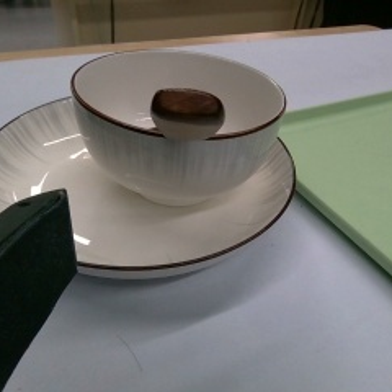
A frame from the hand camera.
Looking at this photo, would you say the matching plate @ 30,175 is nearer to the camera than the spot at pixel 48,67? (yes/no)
Yes
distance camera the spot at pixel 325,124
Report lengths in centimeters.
32.2 cm
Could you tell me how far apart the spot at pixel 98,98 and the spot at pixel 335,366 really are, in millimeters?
189 mm
